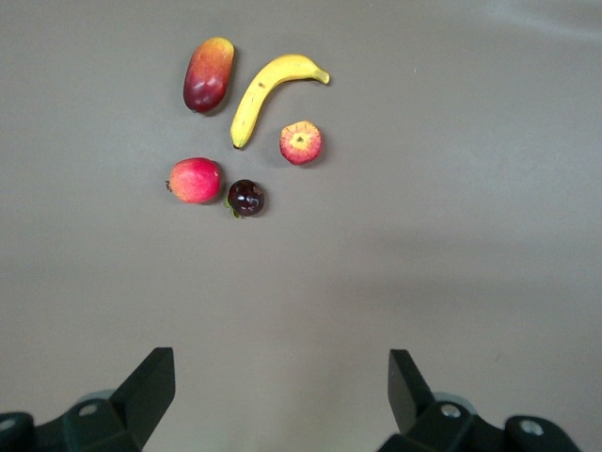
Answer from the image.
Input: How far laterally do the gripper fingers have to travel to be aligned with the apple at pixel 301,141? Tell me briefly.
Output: Estimate: 0.6 centimeters to the right.
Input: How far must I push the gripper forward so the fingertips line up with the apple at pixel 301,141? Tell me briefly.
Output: 41.3 centimeters from the fingertips.
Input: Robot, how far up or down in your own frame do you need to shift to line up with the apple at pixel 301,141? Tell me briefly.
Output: 16.2 centimeters up.
